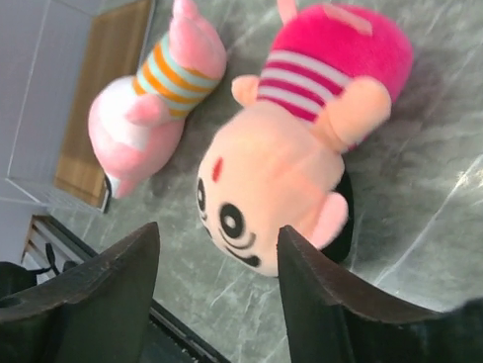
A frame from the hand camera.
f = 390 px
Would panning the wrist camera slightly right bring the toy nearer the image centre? Yes.
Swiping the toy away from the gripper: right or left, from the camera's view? Right.
